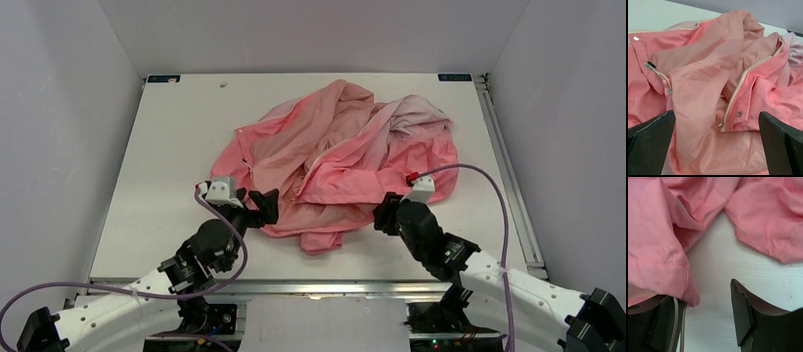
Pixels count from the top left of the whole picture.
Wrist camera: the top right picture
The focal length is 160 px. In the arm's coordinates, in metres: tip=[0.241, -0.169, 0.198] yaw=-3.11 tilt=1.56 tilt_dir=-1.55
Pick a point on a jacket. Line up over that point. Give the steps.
Jacket: pixel (704, 79)
Spot straight below the gripper: (690, 152)
Error right in the image ≈ 0.002 m
Error up in the image ≈ 0.114 m
Image right, in the arm's axes = (cos(yaw), sin(yaw)) = (cos(-3.11), sin(-3.11)) = (-1.000, -0.032)
Image up, in the arm's axes = (-sin(yaw), cos(yaw)) = (0.032, -1.000)
Move = error right × image right + error up × image up = 0.002 × (-1.000, -0.032) + 0.114 × (0.032, -1.000) = (0.002, -0.114) m
Target = tip + move = (0.241, -0.169) + (0.002, -0.114) = (0.243, -0.283) m
Distance to move = √(0.002² + (-0.114)²) = 0.114 m
Lined up already (within 0.02 m)? 0.114 ≥ 0.02, so no
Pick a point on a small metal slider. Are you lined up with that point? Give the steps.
Small metal slider: pixel (719, 125)
Spot straight below the gripper: (690, 152)
Error right in the image ≈ 0.050 m
Error up in the image ≈ 0.061 m
Image right, in the arm's axes = (cos(yaw), sin(yaw)) = (cos(-3.11), sin(-3.11)) = (-1.000, -0.032)
Image up, in the arm's axes = (-sin(yaw), cos(yaw)) = (0.032, -1.000)
Move = error right × image right + error up × image up = 0.050 × (-1.000, -0.032) + 0.061 × (0.032, -1.000) = (-0.048, -0.063) m
Target = tip + move = (0.241, -0.169) + (-0.048, -0.063) = (0.193, -0.232) m
Distance to move = √((-0.048)² + (-0.063)²) = 0.079 m
Lined up (within 0.02 m)? 0.079 ≥ 0.02, so no
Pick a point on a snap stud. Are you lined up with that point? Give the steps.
Snap stud: pixel (740, 114)
Spot straight below the gripper: (690, 152)
Error right in the image ≈ 0.073 m
Error up in the image ≈ 0.070 m
Image right, in the arm's axes = (cos(yaw), sin(yaw)) = (cos(-3.11), sin(-3.11)) = (-1.000, -0.032)
Image up, in the arm's axes = (-sin(yaw), cos(yaw)) = (0.032, -1.000)
Move = error right × image right + error up × image up = 0.073 × (-1.000, -0.032) + 0.070 × (0.032, -1.000) = (-0.071, -0.072) m
Target = tip + move = (0.241, -0.169) + (-0.071, -0.072) = (0.170, -0.241) m
Distance to move = √((-0.071)² + (-0.072)²) = 0.101 m
Lined up (within 0.02 m)? 0.101 ≥ 0.02, so no
